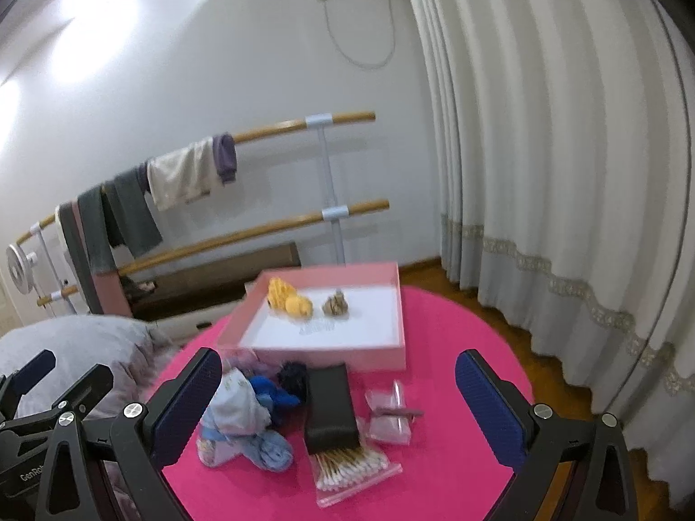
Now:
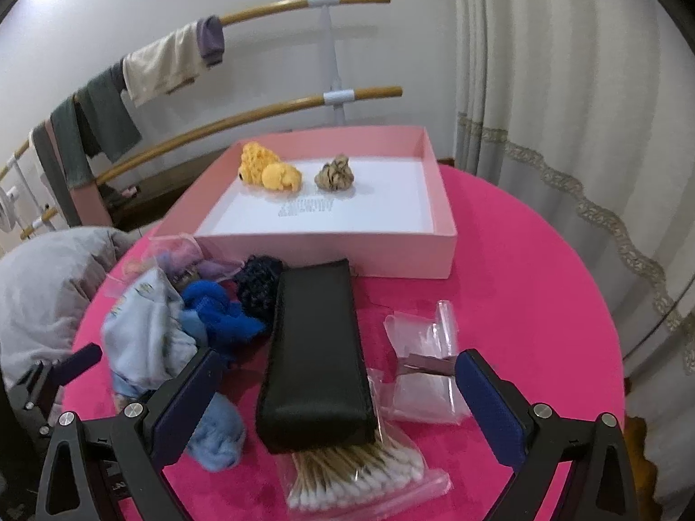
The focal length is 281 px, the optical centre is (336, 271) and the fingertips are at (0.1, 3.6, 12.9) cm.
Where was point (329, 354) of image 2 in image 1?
[336, 407]
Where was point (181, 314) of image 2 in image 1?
[257, 395]
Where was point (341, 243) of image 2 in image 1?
[340, 353]
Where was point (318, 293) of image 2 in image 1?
[329, 381]
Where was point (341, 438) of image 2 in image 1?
[344, 443]
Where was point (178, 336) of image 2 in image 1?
[259, 407]
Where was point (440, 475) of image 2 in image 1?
[396, 465]
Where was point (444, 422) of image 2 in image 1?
[399, 443]
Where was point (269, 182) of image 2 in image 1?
[291, 309]
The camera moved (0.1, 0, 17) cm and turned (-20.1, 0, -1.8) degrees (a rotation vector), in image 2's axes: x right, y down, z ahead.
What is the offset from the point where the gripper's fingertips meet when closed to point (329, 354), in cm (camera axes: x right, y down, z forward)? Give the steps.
In image 1: (336, 407)
Lens distortion: too large to triangulate
Depth by eye: about 14.2 cm
Right of the camera = (x - centre x) * depth / focal length = (329 - 336) * 14.2 / 281 = -0.4 cm
Down from the camera = (y - centre y) * depth / focal length = (354 - 271) * 14.2 / 281 = 4.2 cm
Offset = (right, down, depth) - fingertips = (-0.4, 4.2, 14.2) - (0.1, 3.6, 12.9) = (-0.5, 0.6, 1.3) cm
If I closed now, would that point be between the fingertips? maybe
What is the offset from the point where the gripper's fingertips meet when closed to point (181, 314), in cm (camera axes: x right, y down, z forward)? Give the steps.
In image 1: (257, 395)
Lens distortion: too large to triangulate
Depth by eye: about 15.0 cm
Right of the camera: about -9.4 cm
Down from the camera: about 2.6 cm
Offset = (right, down, depth) - fingertips = (-9.4, 2.6, 15.0) - (0.1, 3.6, 12.9) = (-9.5, -1.0, 2.1) cm
If I closed now, would that point be between the fingertips? no
